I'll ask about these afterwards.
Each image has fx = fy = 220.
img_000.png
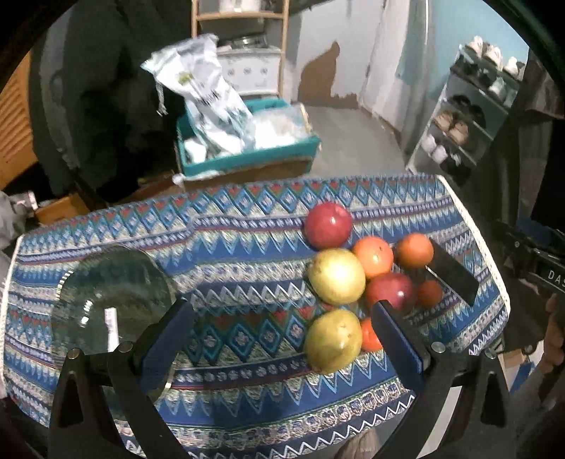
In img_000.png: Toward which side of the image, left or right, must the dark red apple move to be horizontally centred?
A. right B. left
B. left
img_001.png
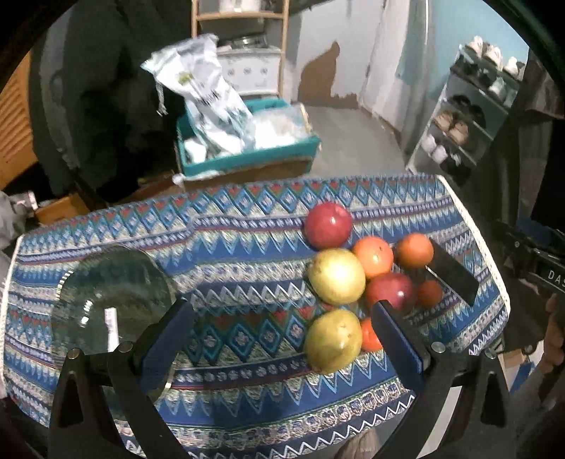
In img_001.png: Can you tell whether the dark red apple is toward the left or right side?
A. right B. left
A. right
